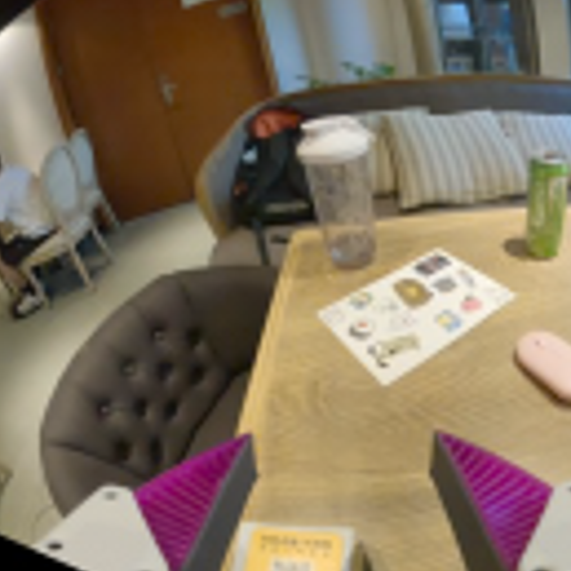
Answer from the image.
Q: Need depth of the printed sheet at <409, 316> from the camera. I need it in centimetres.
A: 45.2 cm
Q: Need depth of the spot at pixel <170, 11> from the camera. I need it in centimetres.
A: 241.1 cm
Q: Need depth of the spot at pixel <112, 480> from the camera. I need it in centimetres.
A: 50.1 cm
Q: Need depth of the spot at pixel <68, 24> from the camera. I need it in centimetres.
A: 238.5 cm
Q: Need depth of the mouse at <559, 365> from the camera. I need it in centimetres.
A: 30.5 cm
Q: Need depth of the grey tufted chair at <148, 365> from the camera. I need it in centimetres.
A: 68.7 cm
